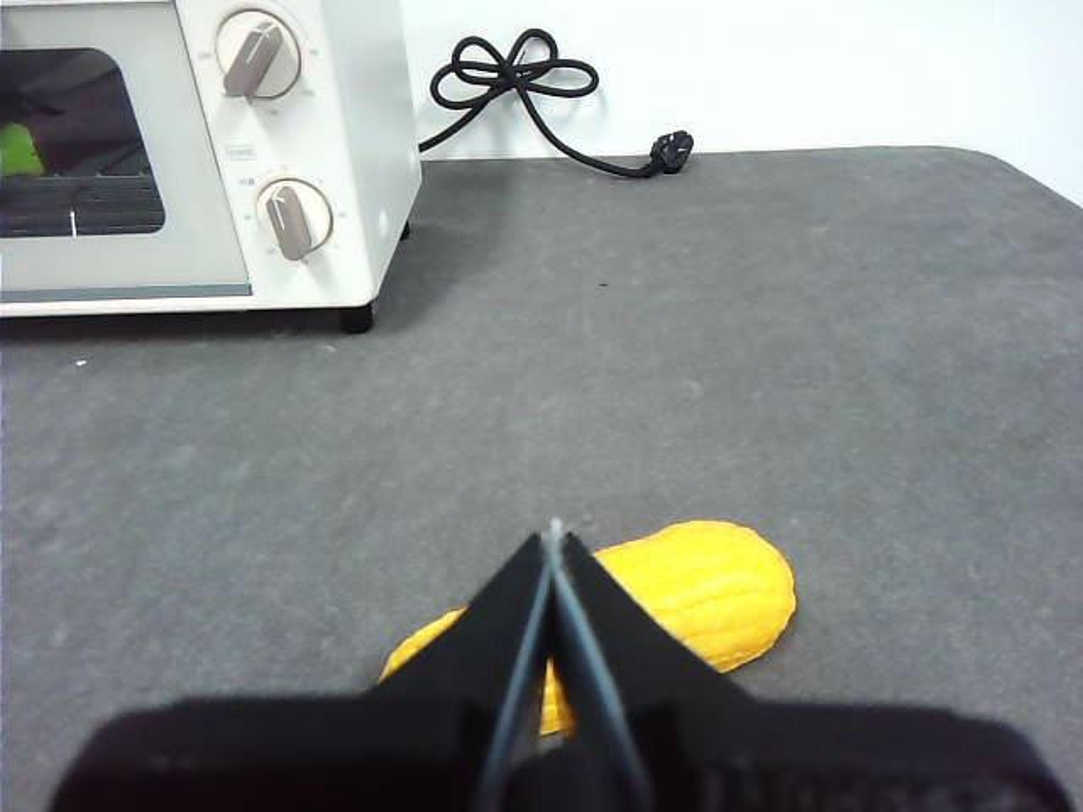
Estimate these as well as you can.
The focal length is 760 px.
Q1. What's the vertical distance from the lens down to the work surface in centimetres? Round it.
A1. 21 cm

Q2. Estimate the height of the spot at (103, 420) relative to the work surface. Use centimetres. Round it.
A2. 0 cm

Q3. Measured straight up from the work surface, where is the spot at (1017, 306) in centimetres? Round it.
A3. 0 cm

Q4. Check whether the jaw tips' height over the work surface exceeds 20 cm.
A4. No

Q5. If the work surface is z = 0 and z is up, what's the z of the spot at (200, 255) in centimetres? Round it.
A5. 6 cm

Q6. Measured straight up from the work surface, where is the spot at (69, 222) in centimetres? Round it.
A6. 8 cm

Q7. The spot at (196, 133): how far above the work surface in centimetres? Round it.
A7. 12 cm

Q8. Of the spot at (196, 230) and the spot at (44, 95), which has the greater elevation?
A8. The spot at (44, 95)

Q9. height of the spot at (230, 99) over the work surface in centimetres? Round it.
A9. 13 cm

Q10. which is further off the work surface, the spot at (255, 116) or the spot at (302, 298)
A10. The spot at (255, 116)

